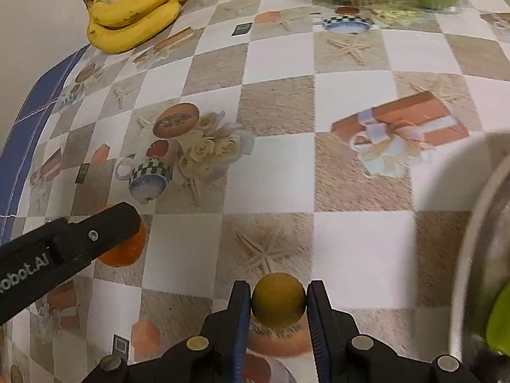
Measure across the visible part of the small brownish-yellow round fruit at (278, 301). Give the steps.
Real size ≈ 2.5 cm
Opposite edges: (278, 272), (278, 328)
Size in pixels = 328 − 272 = 56 px
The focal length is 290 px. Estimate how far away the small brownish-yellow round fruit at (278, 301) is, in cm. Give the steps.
Depth = focal length × real size ÷ size in pixels = 290 × 2.5 ÷ 56 = 12.9 cm
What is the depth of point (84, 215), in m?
0.255
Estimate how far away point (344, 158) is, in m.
0.194
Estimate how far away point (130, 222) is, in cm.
13.8
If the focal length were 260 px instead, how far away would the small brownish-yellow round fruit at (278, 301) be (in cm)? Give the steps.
Depth = focal length × real size ÷ size in pixels = 260 × 2.5 ÷ 56 = 11.6 cm
